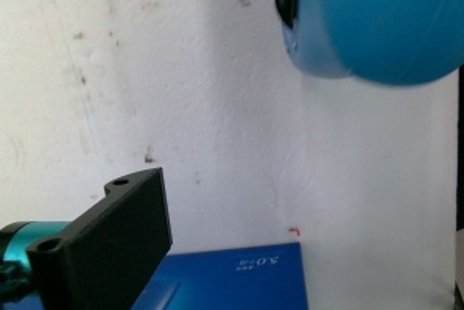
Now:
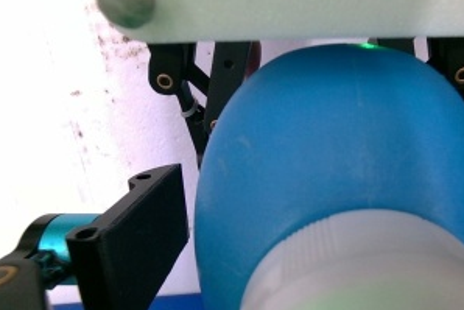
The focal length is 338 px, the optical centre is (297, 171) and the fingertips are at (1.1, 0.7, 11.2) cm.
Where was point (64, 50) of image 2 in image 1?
out of view
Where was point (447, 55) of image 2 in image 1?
out of view
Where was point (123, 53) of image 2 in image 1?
out of view
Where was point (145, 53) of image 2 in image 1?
out of view
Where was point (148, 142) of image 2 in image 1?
[154, 88]
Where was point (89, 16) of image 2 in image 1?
out of view
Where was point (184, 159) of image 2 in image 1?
[192, 106]
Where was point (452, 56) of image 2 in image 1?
out of view
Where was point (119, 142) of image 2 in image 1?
[123, 88]
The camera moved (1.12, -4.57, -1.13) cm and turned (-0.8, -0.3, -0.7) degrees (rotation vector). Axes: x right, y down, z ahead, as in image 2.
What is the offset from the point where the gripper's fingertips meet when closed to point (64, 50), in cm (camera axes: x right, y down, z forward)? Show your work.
Same point in image 1: out of view, so can't triangulate
Estimated depth ≈ 25.1 cm
Right of the camera ≈ -17.5 cm
Down from the camera ≈ -9.1 cm
From the fingertips = (right, down, depth) − fingertips = (-17.5, -9.1, 25.1) − (1.1, 0.7, 11.2) = (-18.6, -9.8, 13.9) cm
Is that point where the fingertips would close? no
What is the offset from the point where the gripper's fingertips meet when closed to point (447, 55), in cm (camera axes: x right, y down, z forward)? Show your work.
Same point in image 1: out of view, so can't triangulate
Estimated depth ≈ 9.8 cm
Right of the camera = (x − centre x) × depth / focal length = (447 − 297) × 9.8 / 338 = 4.3 cm
Down from the camera = (y − centre y) × depth / focal length = (55 − 171) × 9.8 / 338 = -3.4 cm
From the fingertips = (right, down, depth) − fingertips = (4.3, -3.4, 9.8) − (1.1, 0.7, 11.2) = (3.2, -4.1, -1.4) cm
Is that point where the fingertips would close? no
